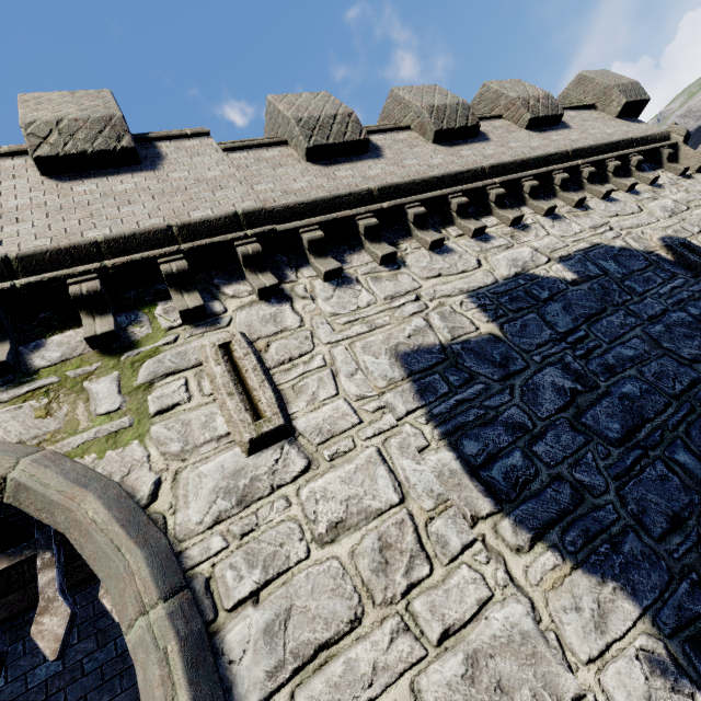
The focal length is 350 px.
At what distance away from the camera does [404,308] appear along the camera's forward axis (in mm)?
5047

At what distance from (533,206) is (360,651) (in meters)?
7.85

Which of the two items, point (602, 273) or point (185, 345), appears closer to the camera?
point (185, 345)

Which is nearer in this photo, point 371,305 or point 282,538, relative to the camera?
point 282,538

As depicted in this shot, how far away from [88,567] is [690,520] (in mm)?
7081

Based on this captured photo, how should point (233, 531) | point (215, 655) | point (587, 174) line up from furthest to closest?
point (587, 174)
point (233, 531)
point (215, 655)

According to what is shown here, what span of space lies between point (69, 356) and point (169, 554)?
102 inches

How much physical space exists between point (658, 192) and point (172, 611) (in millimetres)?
12004

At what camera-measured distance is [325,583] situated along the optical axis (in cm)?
289

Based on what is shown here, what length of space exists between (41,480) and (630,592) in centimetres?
518

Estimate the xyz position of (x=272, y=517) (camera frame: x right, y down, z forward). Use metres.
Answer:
(-0.70, 1.50, 3.15)

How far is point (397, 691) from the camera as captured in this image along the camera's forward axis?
2.53m

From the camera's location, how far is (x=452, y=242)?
6.21 metres

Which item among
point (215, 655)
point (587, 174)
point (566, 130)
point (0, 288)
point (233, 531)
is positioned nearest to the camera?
point (215, 655)

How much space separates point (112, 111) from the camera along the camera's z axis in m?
5.62

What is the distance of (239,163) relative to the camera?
6.14 meters

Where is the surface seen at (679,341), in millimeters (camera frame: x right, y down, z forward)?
(4912, -139, 5230)

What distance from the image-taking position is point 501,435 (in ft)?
12.9

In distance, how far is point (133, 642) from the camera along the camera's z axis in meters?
2.45

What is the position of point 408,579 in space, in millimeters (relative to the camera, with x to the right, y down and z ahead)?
(486, 1938, 2961)

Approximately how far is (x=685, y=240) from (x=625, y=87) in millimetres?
6656

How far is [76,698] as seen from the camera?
406 centimetres

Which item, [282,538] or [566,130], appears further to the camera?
[566,130]
